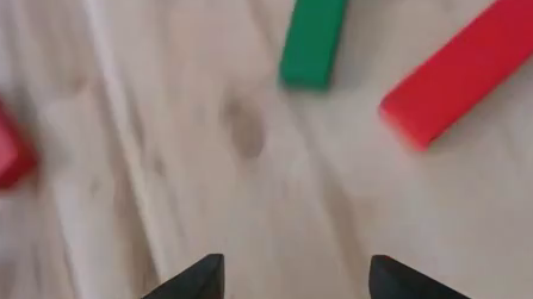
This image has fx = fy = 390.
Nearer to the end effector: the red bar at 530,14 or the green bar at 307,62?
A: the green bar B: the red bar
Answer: A
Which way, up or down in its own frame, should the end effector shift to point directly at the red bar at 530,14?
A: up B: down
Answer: A
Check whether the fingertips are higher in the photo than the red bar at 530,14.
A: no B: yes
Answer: A
